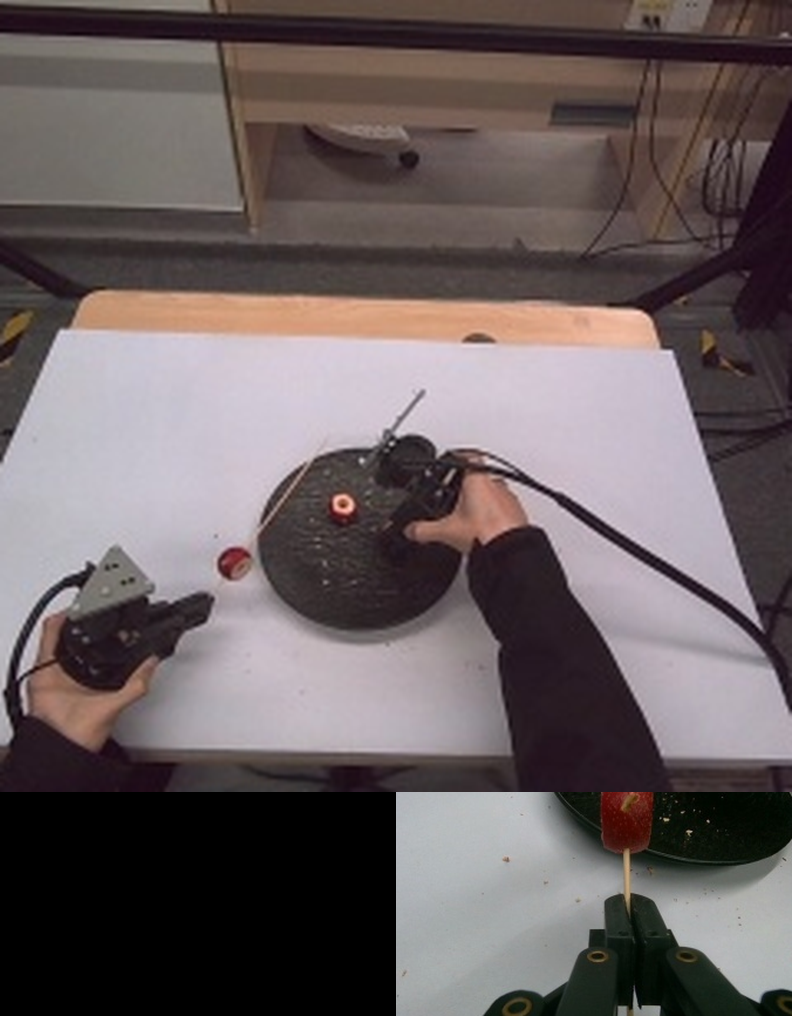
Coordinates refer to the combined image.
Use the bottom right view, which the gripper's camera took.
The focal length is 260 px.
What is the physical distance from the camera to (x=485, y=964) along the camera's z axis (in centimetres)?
12.9

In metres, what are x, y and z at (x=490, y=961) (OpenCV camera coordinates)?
(-0.052, 0.029, 0.130)

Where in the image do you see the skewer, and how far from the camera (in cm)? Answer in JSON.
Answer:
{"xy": [625, 874], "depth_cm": 10.1}

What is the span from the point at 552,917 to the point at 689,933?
8.2 centimetres

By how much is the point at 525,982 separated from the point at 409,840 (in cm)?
12.7

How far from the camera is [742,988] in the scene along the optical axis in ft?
0.439

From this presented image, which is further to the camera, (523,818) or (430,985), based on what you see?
(523,818)

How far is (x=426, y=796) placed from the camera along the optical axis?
0.197m

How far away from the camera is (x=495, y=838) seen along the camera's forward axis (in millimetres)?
178

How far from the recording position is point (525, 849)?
0.175 metres

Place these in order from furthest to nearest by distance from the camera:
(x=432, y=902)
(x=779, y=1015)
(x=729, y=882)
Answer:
(x=729, y=882) > (x=432, y=902) > (x=779, y=1015)

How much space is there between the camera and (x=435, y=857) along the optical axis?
0.164 meters

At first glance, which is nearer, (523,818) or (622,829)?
(622,829)

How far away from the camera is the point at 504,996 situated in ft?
0.200

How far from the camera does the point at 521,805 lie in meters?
0.201

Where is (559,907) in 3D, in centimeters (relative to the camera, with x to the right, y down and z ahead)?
(-2.0, 0.2, 15.2)

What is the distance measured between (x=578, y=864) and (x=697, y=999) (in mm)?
132

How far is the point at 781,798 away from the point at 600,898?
0.186m
